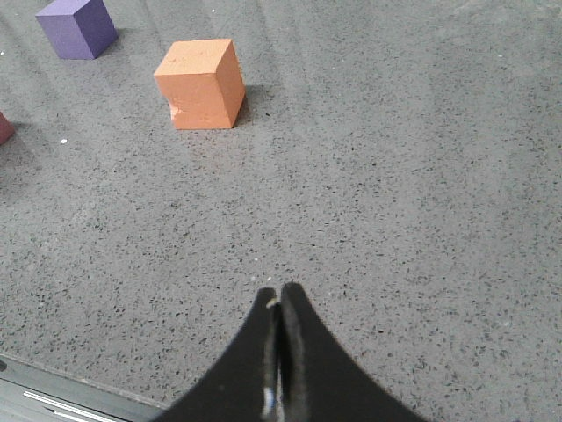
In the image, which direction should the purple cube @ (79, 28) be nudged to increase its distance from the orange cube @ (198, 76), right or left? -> left
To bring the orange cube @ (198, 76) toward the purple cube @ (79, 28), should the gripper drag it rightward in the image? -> no
